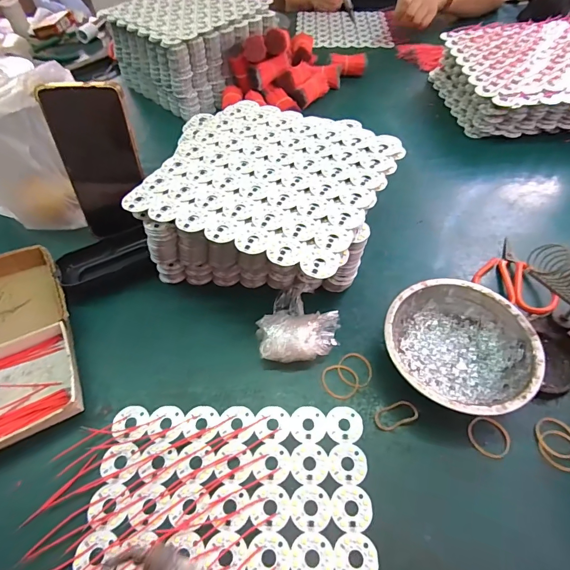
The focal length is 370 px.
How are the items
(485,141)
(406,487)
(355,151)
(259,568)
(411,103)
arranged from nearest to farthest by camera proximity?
1. (259,568)
2. (406,487)
3. (355,151)
4. (485,141)
5. (411,103)

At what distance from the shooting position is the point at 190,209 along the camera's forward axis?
337 millimetres

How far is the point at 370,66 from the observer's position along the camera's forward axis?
70.3 centimetres

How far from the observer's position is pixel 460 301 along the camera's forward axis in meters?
0.36

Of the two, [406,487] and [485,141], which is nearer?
[406,487]

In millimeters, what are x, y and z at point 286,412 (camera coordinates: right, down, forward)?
(1, 112, 322)

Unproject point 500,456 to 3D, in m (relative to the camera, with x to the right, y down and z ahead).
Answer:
(0.175, 0.139, 0.298)

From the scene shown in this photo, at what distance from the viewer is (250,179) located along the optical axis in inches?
14.32

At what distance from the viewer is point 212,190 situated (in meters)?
0.35

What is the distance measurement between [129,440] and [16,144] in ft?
1.03

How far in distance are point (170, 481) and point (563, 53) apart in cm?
76.6

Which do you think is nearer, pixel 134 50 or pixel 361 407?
pixel 361 407

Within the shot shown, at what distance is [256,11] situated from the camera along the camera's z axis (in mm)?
599

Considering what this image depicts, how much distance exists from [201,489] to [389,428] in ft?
0.53

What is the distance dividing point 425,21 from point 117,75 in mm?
610

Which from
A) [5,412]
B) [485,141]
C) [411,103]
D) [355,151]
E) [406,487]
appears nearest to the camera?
[406,487]

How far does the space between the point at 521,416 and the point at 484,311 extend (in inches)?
3.81

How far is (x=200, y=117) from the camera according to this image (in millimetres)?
465

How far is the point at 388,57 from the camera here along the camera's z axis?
726mm

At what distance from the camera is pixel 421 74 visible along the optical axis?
677 millimetres

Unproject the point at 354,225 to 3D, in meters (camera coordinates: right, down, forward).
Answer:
(0.062, -0.053, 0.325)

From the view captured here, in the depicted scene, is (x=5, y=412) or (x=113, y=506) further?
(x=5, y=412)

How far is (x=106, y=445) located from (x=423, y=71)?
77.0 centimetres
